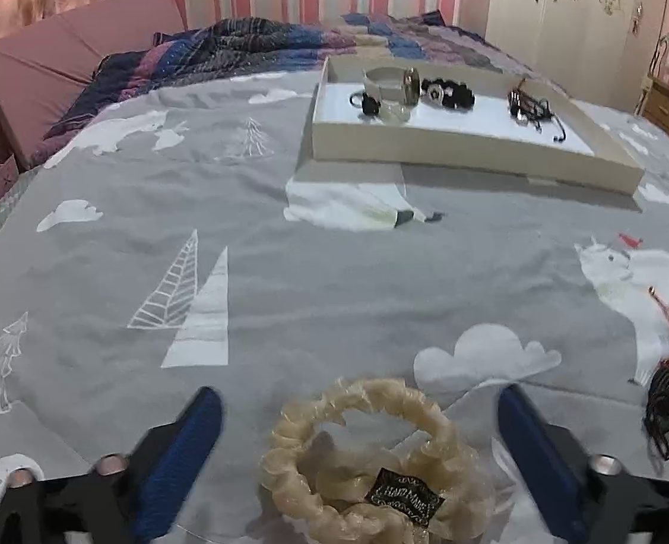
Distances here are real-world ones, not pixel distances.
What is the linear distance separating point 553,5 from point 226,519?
2896 millimetres

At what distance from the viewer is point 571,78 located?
2.042 m

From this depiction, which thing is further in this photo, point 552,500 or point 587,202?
point 587,202

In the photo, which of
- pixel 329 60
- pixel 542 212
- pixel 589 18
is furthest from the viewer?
pixel 589 18

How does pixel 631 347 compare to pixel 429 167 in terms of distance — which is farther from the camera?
pixel 429 167

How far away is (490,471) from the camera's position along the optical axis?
0.126 metres

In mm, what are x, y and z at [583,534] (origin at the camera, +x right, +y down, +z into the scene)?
(45, 48, 42)

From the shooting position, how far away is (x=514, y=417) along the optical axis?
85 millimetres

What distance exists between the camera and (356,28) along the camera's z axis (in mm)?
1810

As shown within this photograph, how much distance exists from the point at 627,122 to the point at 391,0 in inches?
101.16

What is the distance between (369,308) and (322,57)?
4.671 ft

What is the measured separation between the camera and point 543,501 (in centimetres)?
6.1

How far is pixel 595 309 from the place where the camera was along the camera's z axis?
18.2 cm

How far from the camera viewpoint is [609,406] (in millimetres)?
139

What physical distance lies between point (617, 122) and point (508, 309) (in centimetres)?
52.8

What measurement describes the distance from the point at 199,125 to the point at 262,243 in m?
0.213

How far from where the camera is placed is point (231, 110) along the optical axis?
37.1 centimetres

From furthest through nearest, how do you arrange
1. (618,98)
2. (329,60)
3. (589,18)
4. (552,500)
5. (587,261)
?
(618,98), (589,18), (329,60), (587,261), (552,500)

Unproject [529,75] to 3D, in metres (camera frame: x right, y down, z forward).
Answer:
(0.694, -0.731, 1.063)

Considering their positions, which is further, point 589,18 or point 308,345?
point 589,18

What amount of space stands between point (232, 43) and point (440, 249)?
69.65 inches

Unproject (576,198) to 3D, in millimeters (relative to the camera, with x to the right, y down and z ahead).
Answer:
(209, -68, 265)

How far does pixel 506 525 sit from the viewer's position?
0.357 ft
